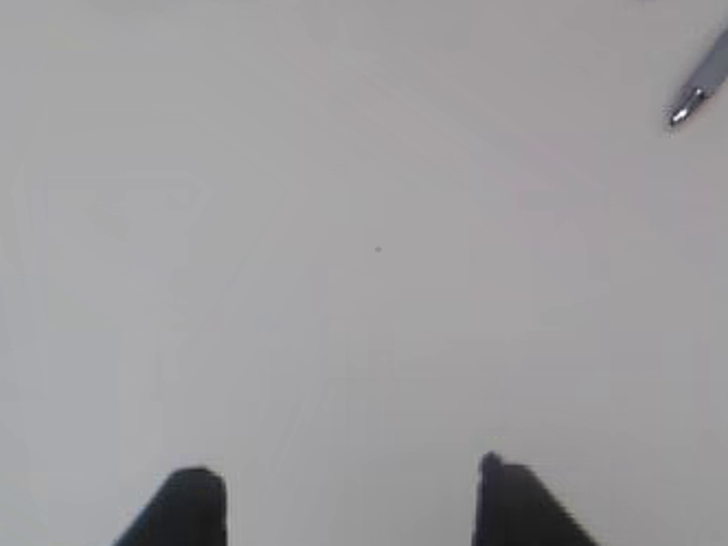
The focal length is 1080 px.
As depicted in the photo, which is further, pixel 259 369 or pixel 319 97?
pixel 319 97

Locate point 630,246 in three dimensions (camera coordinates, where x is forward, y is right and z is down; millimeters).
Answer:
(400, 98, -10)

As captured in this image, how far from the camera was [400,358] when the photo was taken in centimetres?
38.2

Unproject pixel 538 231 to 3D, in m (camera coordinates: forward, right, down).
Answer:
(0.402, 0.065, -0.015)

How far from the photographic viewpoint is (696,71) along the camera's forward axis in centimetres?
42.2

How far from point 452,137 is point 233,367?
12.3 centimetres

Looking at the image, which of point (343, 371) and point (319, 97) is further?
point (319, 97)

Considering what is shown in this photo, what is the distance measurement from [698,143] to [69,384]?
0.25 m

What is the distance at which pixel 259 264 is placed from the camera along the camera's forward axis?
394mm

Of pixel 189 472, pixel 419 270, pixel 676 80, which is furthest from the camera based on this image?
pixel 676 80

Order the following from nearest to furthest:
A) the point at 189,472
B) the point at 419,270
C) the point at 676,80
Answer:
the point at 189,472, the point at 419,270, the point at 676,80

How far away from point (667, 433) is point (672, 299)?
0.162ft

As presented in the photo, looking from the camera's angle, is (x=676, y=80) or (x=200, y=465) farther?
(x=676, y=80)

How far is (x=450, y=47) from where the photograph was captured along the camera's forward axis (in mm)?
430

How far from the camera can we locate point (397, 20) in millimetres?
434

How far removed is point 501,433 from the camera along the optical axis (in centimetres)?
37.4

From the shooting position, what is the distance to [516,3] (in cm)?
43.8

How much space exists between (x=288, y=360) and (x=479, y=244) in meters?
0.08

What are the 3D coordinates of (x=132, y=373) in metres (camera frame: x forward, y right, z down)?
(0.377, -0.081, 0.035)

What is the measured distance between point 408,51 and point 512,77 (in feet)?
0.14

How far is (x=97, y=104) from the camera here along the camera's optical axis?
1.366 feet

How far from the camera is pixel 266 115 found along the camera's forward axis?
0.42 metres

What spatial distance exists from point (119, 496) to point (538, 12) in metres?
0.25
